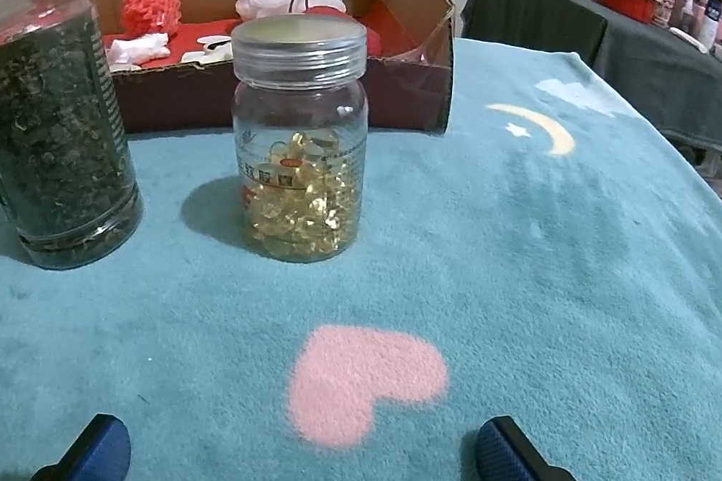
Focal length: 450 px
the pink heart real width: 1.7in
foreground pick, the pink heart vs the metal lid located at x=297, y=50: The metal lid
